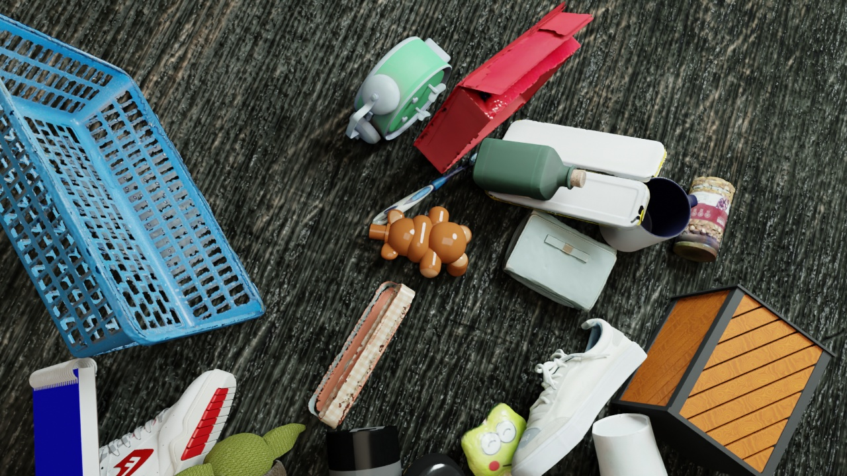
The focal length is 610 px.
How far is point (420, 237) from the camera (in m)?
0.739
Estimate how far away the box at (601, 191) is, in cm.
77.7
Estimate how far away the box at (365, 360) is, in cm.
72.5
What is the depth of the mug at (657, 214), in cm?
79.7
